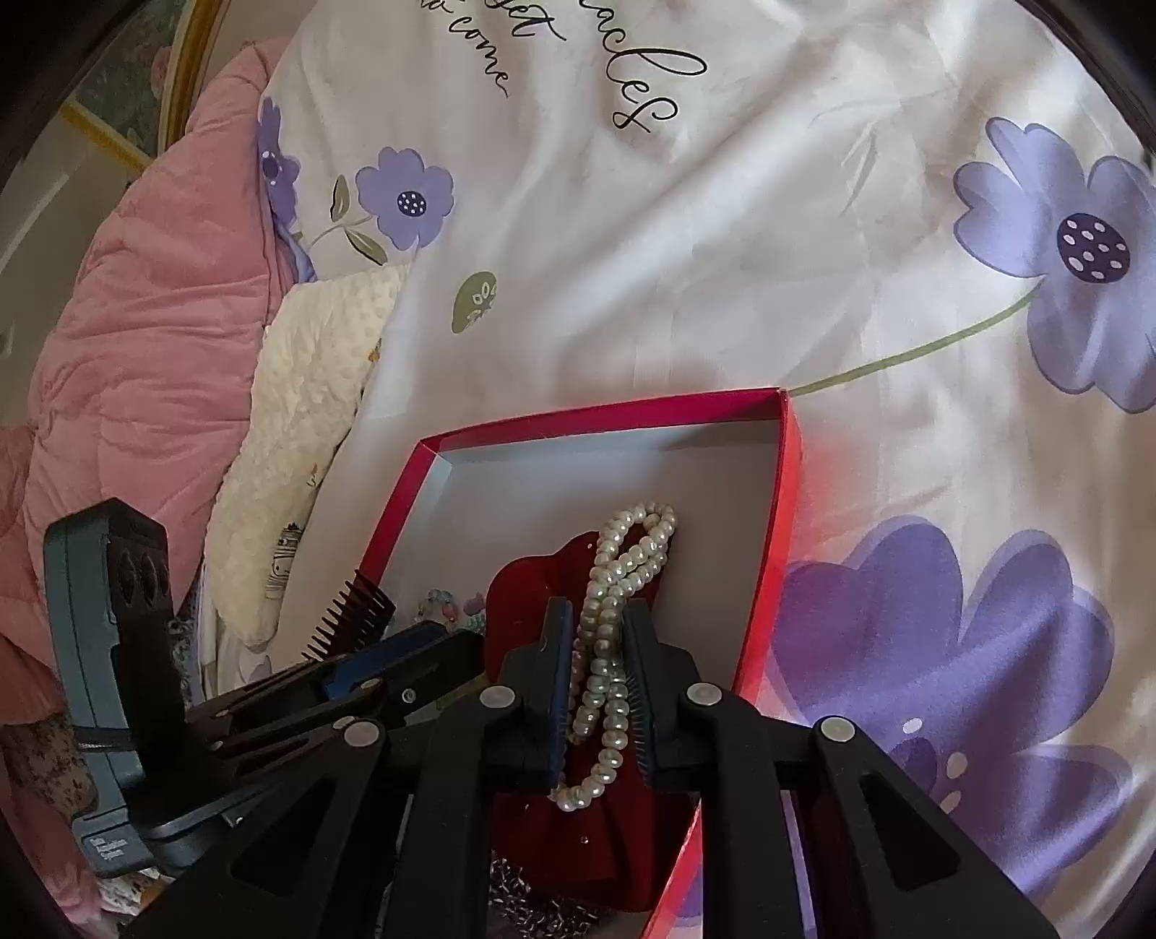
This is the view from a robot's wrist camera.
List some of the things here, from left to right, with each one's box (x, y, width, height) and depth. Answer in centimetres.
red box: [361, 389, 440, 550], 23.5 cm
red velvet pouch: [485, 532, 207, 379], 8.4 cm

